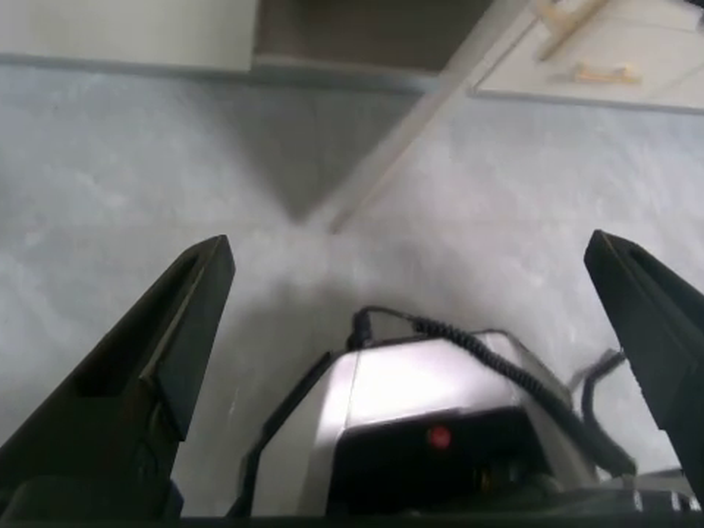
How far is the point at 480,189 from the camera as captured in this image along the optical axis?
0.935 meters

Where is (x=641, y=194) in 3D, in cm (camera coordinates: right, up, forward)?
(64.6, 15.6, 102.9)

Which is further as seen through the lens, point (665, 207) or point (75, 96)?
point (665, 207)

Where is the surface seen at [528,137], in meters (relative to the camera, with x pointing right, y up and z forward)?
(0.372, 0.268, 0.990)

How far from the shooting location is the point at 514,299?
35.61 inches

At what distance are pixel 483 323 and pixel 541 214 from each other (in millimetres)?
264

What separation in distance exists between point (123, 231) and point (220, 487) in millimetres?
418

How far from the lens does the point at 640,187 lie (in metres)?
1.032

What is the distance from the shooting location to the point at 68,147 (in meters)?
0.755

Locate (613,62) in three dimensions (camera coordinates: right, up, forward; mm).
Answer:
(457, 353, 808)

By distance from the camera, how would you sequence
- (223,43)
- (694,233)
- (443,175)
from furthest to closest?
(694,233) > (443,175) > (223,43)

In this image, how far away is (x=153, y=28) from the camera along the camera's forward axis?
0.634 meters

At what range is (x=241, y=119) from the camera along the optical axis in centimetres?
83.4

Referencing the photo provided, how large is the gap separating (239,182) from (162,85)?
0.203 metres

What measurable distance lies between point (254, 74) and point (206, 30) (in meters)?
0.194

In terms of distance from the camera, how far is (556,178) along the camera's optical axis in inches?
38.71

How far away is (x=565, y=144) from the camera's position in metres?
1.009

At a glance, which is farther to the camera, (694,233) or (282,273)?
(694,233)

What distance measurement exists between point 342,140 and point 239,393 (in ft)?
1.560

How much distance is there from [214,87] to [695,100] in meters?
0.985

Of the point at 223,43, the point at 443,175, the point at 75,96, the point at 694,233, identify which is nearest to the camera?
the point at 223,43

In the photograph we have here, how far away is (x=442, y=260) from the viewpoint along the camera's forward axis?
88.4 centimetres
